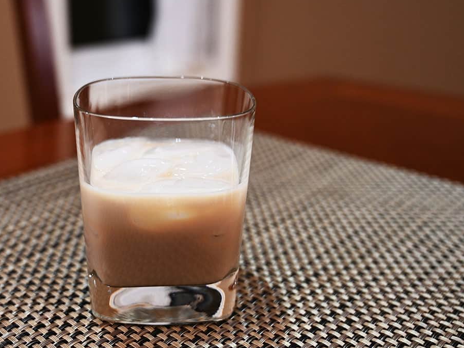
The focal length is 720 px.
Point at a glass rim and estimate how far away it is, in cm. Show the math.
Pixel: (167, 119)
Edges: (74, 98), (255, 100)
Span in pixels = sqrt((255 - 74)**2 + (100 - 98)**2) = 181 px
Physical span ~ 7.7 cm
Distance from the camera = focal length * physical span / span in pixels = 720 * 7.7 / 181 = 30.6 cm
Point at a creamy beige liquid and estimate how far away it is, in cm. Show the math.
Pixel: (162, 211)
Edges: (84, 218), (243, 205)
Span in pixels = sqrt((243 - 84)**2 + (218 - 205)**2) = 160 px
Physical span ~ 6.9 cm
Distance from the camera = focal length * physical span / span in pixels = 720 * 6.9 / 160 = 31.1 cm
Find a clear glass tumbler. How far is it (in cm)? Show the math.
Pixel: (162, 195)
Edges: (161, 322), (164, 78)
Span in pixels = sqrt((164 - 161)**2 + (322 - 78)**2) = 244 px
Physical span ~ 10.5 cm
Distance from the camera = focal length * physical span / span in pixels = 720 * 10.5 / 244 = 31.0 cm
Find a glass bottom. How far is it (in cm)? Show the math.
Pixel: (164, 302)
Edges: (91, 303), (234, 301)
Span in pixels = sqrt((234 - 91)**2 + (303 - 301)**2) = 143 px
Physical span ~ 6.3 cm
Distance from the camera = focal length * physical span / span in pixels = 720 * 6.3 / 143 = 31.7 cm
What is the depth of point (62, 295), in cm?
34.2
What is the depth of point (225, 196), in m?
0.31
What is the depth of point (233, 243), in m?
0.32
